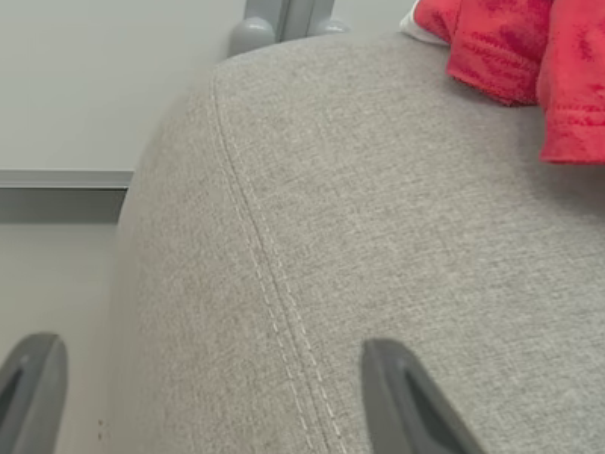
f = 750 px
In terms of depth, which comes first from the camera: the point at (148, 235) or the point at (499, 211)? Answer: Should be the point at (499, 211).
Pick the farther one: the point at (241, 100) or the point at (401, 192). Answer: It's the point at (241, 100).
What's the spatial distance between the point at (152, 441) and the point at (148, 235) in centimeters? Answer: Best guess: 10.1 cm.
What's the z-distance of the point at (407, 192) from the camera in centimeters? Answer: I'd say 28.2 cm.
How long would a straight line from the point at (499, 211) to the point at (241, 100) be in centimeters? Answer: Just about 13.4 cm.
